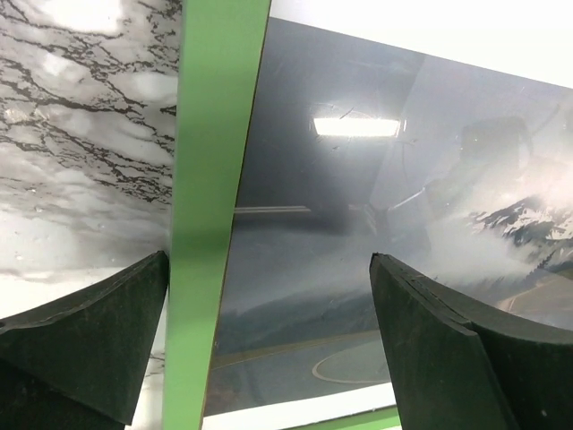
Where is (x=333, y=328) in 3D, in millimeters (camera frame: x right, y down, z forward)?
(27, 66, 211)

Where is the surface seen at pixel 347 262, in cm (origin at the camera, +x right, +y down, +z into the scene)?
(3.1, 2.2, 18.2)

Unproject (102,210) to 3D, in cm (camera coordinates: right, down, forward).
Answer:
(-7.0, -0.3, 13.1)

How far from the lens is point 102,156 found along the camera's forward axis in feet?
0.39

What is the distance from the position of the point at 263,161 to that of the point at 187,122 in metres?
0.04

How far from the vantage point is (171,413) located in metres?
0.19

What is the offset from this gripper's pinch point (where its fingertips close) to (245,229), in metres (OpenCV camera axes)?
(-0.012, -0.014, 0.003)

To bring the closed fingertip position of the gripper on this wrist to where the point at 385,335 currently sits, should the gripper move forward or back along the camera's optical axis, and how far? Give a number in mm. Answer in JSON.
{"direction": "back", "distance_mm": 20}

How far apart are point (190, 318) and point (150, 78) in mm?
98

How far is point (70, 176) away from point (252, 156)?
0.06 meters

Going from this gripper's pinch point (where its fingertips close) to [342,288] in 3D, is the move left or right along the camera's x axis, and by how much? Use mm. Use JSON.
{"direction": "right", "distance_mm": 36}

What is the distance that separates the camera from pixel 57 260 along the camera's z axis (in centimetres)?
13.8

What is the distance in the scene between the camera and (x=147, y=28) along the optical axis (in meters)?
0.10

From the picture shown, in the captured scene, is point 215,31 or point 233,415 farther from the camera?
point 233,415

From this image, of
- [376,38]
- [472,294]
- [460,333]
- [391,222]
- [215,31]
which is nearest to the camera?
[460,333]

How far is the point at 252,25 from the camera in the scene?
0.328 feet

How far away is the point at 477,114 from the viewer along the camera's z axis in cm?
15.1

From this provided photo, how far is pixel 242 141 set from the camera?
0.391 feet

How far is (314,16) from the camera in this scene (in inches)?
4.33

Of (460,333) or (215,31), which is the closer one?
(460,333)

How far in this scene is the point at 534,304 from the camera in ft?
0.87

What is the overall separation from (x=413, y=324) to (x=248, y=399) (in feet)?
0.55

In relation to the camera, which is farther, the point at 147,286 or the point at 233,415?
the point at 233,415

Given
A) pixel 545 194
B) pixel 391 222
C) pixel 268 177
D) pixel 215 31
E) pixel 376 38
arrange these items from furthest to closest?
pixel 545 194
pixel 391 222
pixel 268 177
pixel 376 38
pixel 215 31

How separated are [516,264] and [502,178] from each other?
7.9cm

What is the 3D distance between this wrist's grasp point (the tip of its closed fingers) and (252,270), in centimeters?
2.2

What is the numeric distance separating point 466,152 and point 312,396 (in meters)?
0.19
